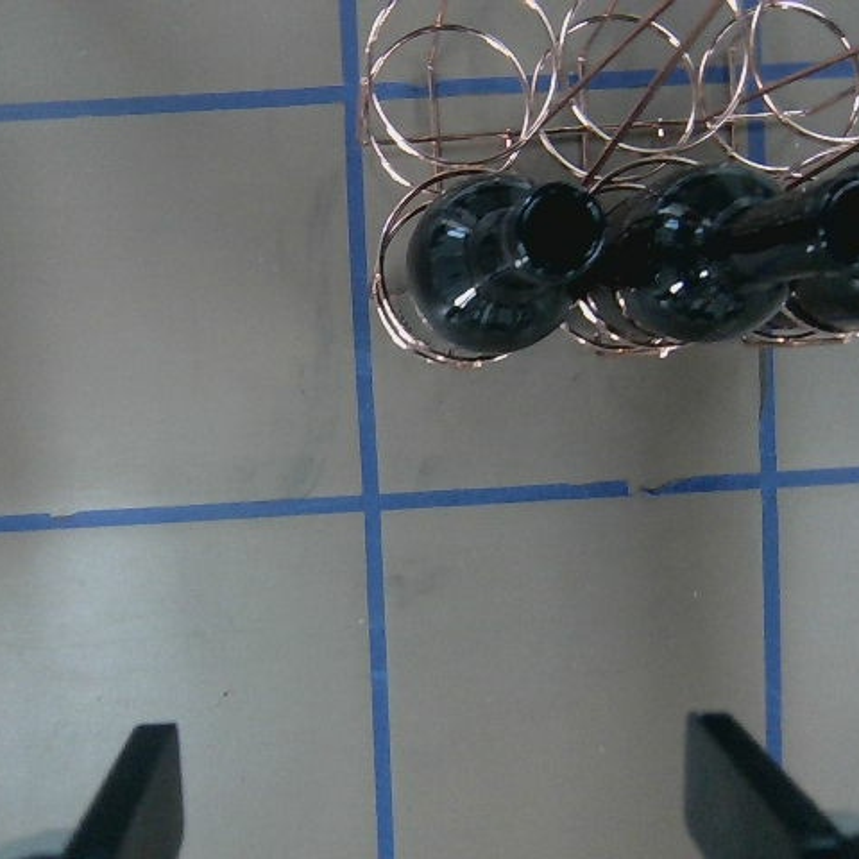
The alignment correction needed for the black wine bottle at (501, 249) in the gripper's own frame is 2.8 cm right and 10.4 cm up.
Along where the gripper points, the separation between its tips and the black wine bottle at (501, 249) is 9.4 cm.
